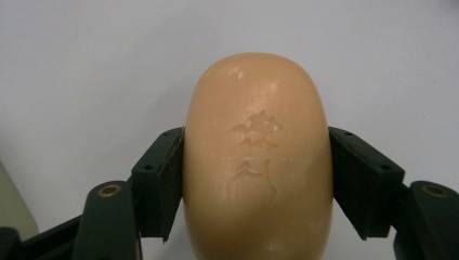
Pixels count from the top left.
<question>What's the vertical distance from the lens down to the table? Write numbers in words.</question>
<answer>fourteen centimetres</answer>
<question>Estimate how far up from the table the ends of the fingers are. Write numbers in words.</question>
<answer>three centimetres</answer>
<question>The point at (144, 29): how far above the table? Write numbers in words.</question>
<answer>zero centimetres</answer>
